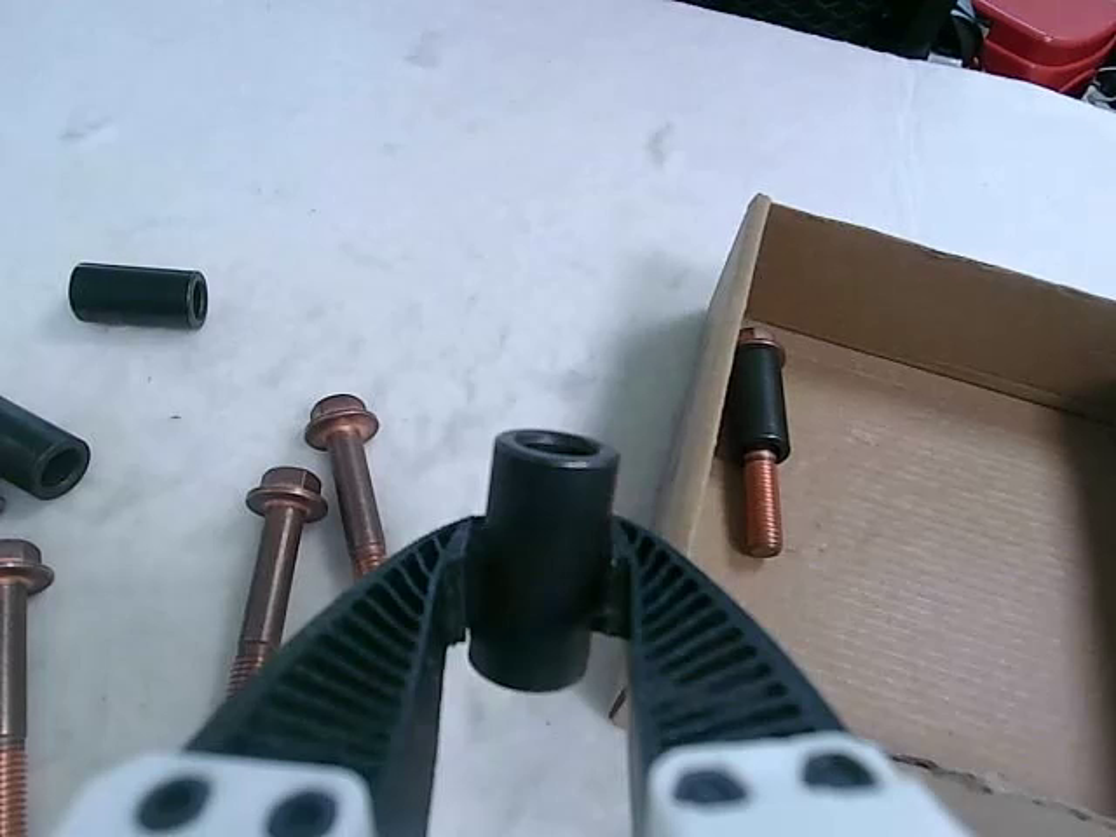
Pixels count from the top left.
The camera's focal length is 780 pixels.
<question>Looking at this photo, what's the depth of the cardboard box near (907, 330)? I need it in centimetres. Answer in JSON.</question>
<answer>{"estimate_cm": 26.0}</answer>
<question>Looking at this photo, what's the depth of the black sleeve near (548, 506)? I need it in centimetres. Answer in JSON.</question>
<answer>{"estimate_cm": 11.8}</answer>
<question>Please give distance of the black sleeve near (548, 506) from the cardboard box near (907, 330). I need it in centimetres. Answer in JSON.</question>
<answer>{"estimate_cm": 18.8}</answer>
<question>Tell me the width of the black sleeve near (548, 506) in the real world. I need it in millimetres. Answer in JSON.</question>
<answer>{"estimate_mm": 23}</answer>
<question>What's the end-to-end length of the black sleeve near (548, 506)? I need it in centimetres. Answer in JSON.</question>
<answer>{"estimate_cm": 4.2}</answer>
